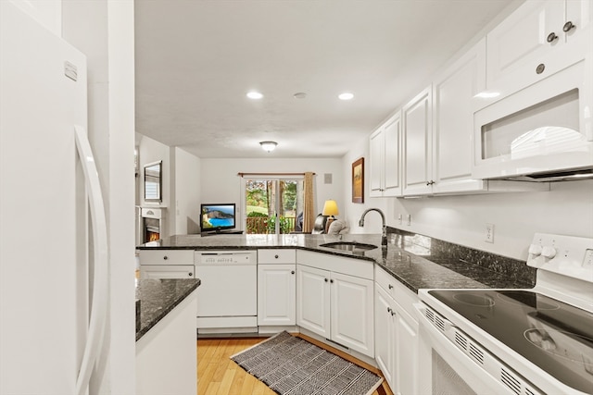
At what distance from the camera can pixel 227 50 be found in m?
2.13

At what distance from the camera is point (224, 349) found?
282cm

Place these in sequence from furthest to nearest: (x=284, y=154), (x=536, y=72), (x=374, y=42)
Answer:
(x=284, y=154)
(x=374, y=42)
(x=536, y=72)

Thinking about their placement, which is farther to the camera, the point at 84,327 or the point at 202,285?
the point at 202,285

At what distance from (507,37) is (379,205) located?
314 centimetres

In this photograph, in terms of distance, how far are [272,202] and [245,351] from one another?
198 inches

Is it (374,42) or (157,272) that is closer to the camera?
(374,42)

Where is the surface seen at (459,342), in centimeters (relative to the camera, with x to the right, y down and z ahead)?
(55, 49, 106)

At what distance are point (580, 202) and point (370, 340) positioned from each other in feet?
5.33

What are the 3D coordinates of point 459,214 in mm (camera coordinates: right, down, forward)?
(1167, 120, 2240)

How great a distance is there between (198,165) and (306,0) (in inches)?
240

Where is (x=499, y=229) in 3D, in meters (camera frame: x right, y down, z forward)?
(1.17, 0.19, 1.80)

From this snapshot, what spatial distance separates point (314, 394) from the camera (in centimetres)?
211

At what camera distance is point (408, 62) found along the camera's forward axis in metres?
2.33

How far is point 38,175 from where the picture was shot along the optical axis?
624 millimetres

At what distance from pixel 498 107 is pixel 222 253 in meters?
2.47

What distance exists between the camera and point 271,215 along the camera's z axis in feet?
25.0

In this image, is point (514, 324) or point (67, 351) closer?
point (67, 351)

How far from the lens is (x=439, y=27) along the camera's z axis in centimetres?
186

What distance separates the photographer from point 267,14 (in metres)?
1.72

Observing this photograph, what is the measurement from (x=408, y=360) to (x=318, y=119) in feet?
9.64

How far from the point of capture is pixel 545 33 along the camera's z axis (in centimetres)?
110

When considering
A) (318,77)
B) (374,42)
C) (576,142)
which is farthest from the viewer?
(318,77)
